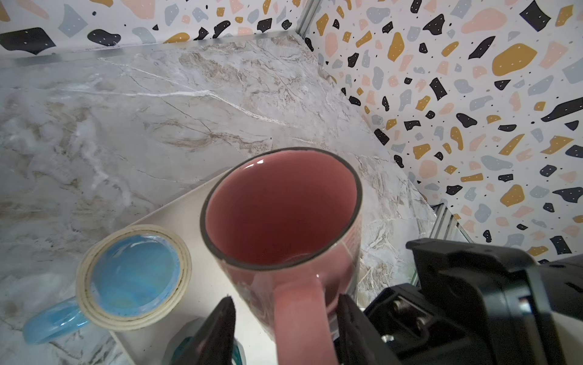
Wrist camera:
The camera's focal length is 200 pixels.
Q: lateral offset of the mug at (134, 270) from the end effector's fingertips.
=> 13.5 cm left.
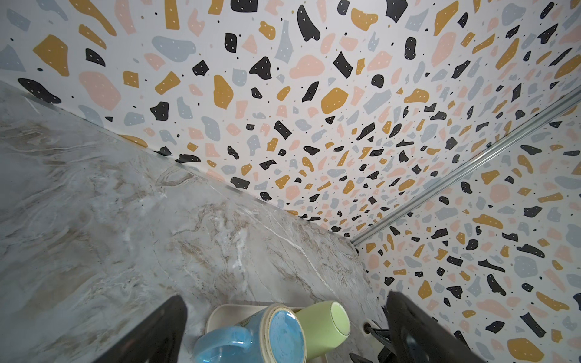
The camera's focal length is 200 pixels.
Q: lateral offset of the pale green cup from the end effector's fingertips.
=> 6.9 cm right.
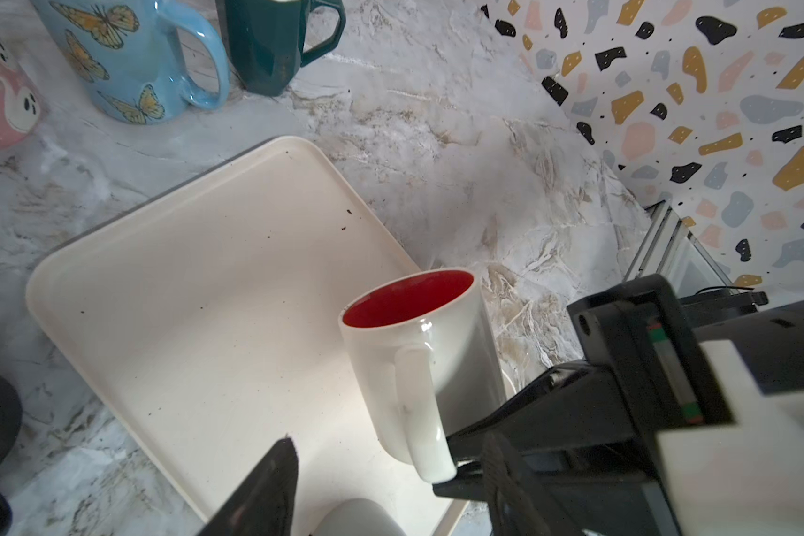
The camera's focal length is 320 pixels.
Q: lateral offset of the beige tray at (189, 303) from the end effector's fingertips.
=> 17.2 cm left.
